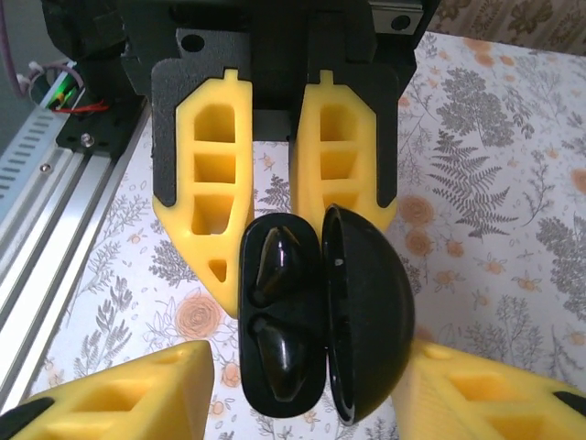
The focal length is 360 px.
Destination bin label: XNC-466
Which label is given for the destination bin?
XNC-466
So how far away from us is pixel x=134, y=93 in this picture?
about 42.1 cm
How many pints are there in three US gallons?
Three US gallons equal 24 US pints.
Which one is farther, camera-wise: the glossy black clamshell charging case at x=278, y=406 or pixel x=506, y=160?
pixel x=506, y=160
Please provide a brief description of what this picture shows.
An open, glossy black case holding two dark pieces is positioned between yellow gripper fingers above a surface with a floral and leaf pattern.
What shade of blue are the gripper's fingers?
They are yellow, not blue.
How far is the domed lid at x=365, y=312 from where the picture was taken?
about 7.1 cm
